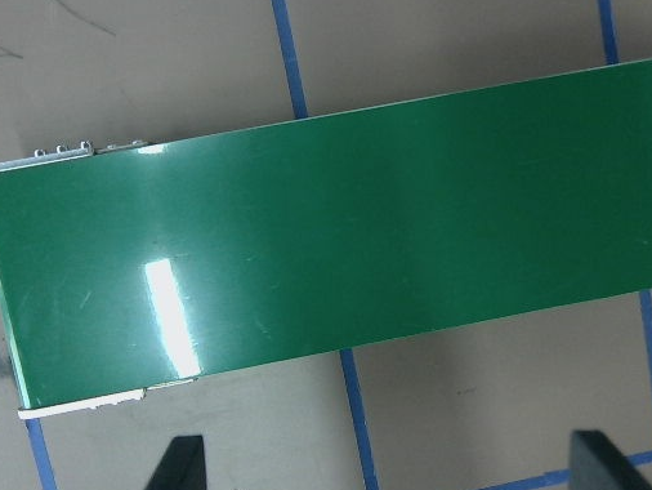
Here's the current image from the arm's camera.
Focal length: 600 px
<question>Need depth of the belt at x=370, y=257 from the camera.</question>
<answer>38.5cm, roughly.</answer>
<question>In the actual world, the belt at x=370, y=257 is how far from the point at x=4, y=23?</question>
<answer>Somewhere around 31.1cm.</answer>
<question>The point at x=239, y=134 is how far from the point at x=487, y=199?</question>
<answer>16.5cm</answer>
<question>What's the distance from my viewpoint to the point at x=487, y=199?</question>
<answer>Its depth is about 38.4cm.</answer>
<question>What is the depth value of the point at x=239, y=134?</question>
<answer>Estimated at 37.3cm.</answer>
